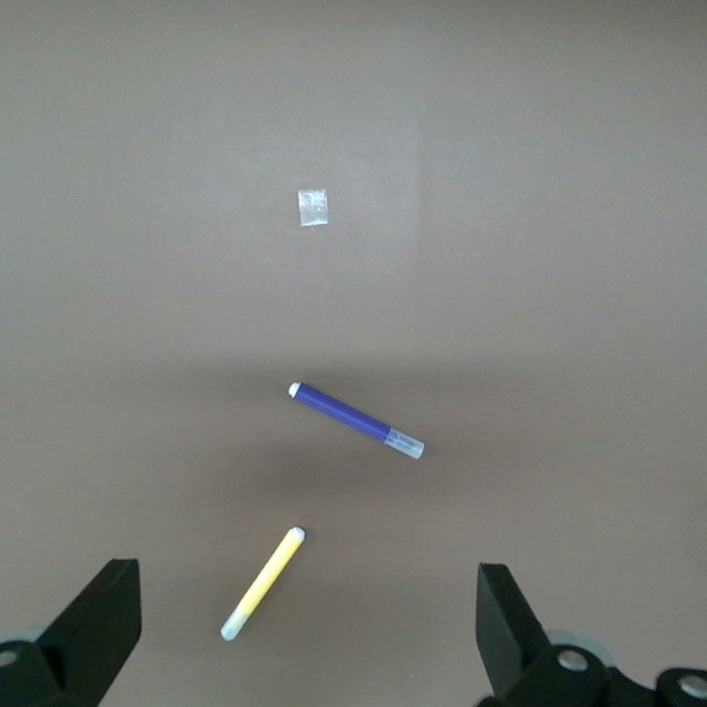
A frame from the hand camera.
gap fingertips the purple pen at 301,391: 0.35 m.
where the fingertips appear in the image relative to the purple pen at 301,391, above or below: Below.
